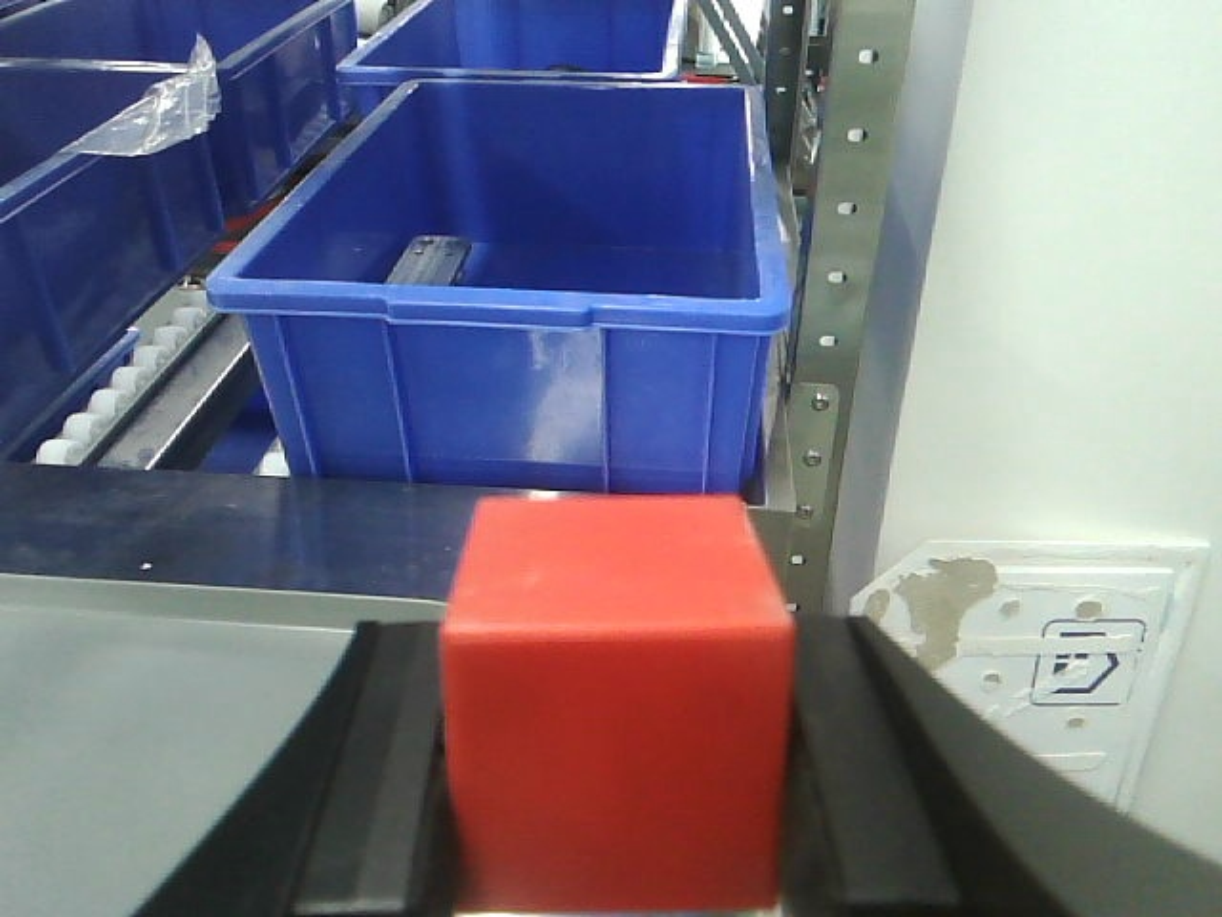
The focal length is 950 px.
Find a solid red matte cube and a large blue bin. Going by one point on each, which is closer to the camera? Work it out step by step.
Solid red matte cube: pixel (617, 631), depth ≈ 8.4 cm
Large blue bin: pixel (592, 358), depth ≈ 57.4 cm
Compare the depths: 8.4 < 57.4
Closer: solid red matte cube
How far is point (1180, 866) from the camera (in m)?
0.07
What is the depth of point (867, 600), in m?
0.87
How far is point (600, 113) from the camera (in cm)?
93.5
